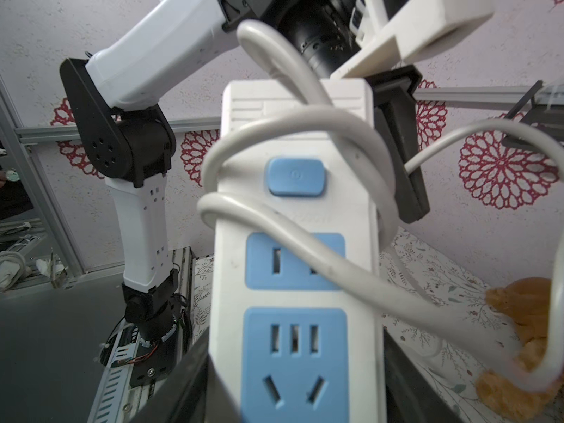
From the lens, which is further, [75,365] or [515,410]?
[75,365]

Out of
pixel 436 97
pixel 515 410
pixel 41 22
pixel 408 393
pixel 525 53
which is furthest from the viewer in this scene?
pixel 436 97

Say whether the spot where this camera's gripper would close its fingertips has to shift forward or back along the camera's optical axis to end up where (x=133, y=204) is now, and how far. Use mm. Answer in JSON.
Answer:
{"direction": "forward", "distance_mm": 243}

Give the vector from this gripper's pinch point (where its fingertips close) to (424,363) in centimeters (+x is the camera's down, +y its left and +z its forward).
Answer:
(21.0, -25.5, 32.5)

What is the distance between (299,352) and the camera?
75 millimetres

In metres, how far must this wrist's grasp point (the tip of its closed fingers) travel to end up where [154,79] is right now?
0.29

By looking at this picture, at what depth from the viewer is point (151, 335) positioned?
47.6 centimetres

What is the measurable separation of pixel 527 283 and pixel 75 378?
885mm

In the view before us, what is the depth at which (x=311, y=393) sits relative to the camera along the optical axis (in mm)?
74

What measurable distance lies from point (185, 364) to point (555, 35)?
731mm

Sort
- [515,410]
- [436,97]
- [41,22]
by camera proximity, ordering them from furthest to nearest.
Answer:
1. [436,97]
2. [41,22]
3. [515,410]

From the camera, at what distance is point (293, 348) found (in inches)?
2.99

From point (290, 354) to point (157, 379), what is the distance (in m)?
0.49

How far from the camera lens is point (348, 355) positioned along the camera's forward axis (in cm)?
7.4

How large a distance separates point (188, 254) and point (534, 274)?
91.6cm

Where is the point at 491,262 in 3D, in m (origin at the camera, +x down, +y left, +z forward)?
(0.126, -0.554, 0.592)

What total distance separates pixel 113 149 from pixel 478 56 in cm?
77.1

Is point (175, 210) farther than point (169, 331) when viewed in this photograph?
Yes

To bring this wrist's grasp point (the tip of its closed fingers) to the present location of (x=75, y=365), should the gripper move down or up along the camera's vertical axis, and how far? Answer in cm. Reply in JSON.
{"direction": "down", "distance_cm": 22.4}

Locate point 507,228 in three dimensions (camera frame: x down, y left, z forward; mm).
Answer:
(38, -552, 546)

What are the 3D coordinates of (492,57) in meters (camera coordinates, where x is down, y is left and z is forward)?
(-0.332, -0.486, 0.509)

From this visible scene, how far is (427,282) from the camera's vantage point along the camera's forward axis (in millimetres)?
600

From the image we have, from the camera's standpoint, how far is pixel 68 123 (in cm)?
60.3

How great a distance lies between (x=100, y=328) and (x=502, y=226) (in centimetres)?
97.1

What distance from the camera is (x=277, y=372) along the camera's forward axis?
7.4cm

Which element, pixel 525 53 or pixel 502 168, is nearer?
pixel 525 53

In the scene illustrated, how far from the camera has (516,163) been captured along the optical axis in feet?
1.66
